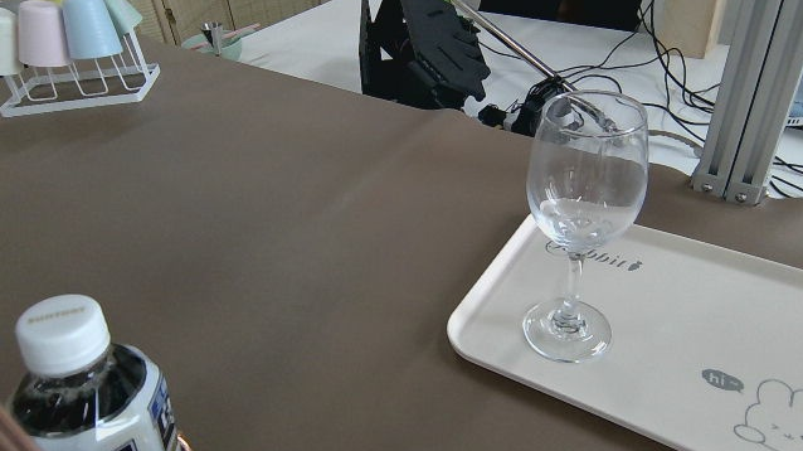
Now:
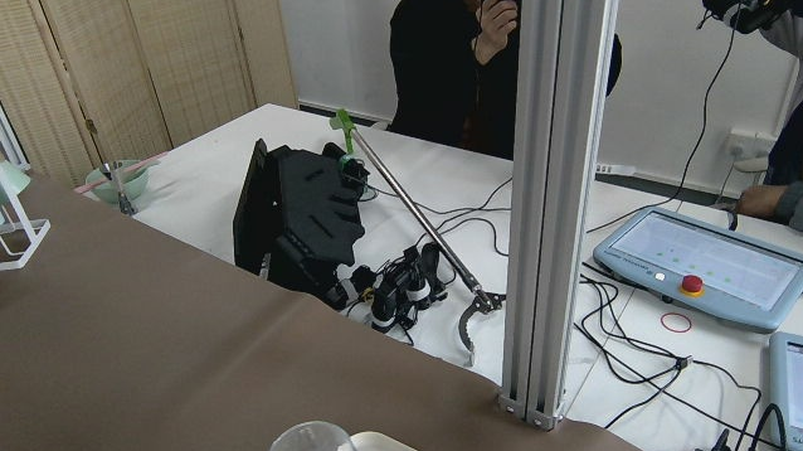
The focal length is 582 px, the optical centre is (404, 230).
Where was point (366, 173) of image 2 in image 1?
[477, 30]
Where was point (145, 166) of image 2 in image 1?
[238, 36]
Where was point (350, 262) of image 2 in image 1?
[480, 95]
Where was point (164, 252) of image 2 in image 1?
[285, 86]
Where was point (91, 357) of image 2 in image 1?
[233, 162]
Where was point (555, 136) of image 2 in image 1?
out of view
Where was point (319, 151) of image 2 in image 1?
hidden
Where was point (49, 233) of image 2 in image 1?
[161, 76]
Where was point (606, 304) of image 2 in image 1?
hidden
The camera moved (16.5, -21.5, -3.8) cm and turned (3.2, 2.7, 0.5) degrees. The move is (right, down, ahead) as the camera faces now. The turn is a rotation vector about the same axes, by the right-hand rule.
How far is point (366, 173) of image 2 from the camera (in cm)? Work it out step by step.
Match in image 1: (477, 30)
Lens distortion: small
Corrected for the turn = (477, 30) rotated by (-3.2, -2.7, -0.5) degrees = (447, 66)
Disparity in y = 66 - 173 = -107 px
Pixels from centre = 66 - 230 = -164 px
Depth = (focal length · move down - pixels from centre · move ahead) / disparity = (582 · (-21.5) - (-164) · (-3.8)) / (-107) = (-12513 - 623.2) / (-107) = -13136.2 / (-107) = 122.8 cm
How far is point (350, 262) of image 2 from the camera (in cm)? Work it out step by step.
Match in image 1: (480, 95)
Lens distortion: small
Corrected for the turn = (480, 95) rotated by (-3.2, -2.7, -0.5) degrees = (451, 129)
Disparity in y = 129 - 262 = -133 px
Pixels from centre = 129 - 230 = -101 px
Depth = (focal length · move down - pixels from centre · move ahead) / disparity = (582 · (-21.5) - (-101) · (-3.8)) / (-133) = (-12513 - 383.8) / (-133) = -12896.8 / (-133) = 97.0 cm
